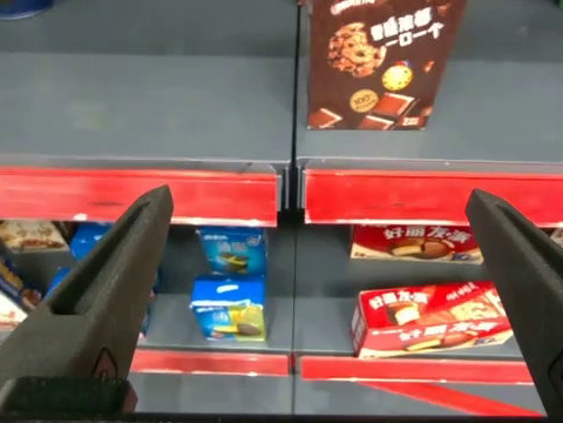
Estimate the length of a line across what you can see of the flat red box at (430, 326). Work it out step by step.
Physical span ≈ 9.9 cm
Opposite edges: (426, 285), (433, 350)
Span in pixels = √((433 − 426)² + (350 − 285)²) = 65 px
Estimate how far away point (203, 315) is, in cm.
53.0
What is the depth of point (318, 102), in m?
0.28
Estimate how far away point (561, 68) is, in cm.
36.5
